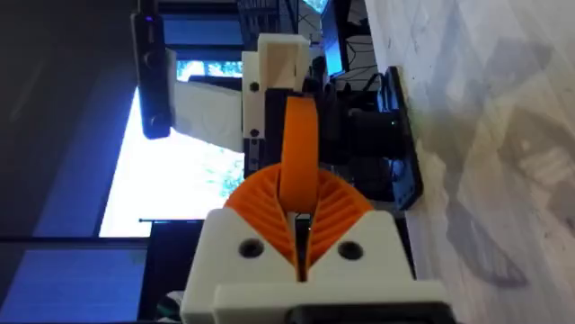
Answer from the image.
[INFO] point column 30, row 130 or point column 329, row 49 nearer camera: Point column 329, row 49
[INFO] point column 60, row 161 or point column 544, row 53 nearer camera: Point column 544, row 53
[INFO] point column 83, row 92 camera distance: 2.71 m
